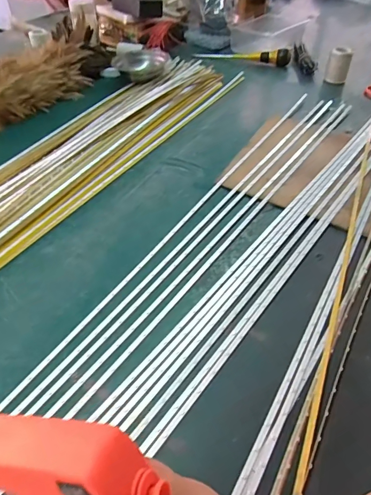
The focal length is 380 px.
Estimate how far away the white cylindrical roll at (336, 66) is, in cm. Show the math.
Edges: (343, 47), (333, 84)
Real span parallel to the image plane ~ 8.4 cm
Span in pixels = sqrt((343 - 333)**2 + (84 - 47)**2) = 38 px
Distance from the camera = focal length * real span / span in pixels = 380 * 8.4 / 38 = 84.0 cm
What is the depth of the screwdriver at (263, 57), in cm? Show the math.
Edges: (194, 57), (291, 50)
Real span parallel to the image plane ~ 22.9 cm
Span in pixels = sqrt((291 - 194)**2 + (57 - 50)**2) = 97 px
Distance from the camera = focal length * real span / span in pixels = 380 * 22.9 / 97 = 89.7 cm
